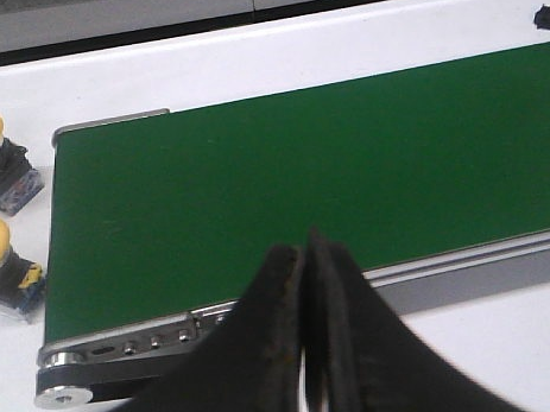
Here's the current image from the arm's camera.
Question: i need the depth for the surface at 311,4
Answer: I'd say 0.561 m.

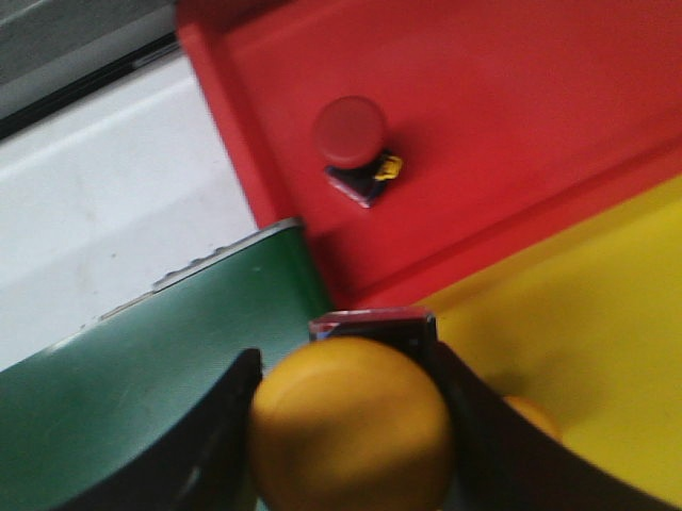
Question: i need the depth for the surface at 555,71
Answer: I'd say 0.333 m.

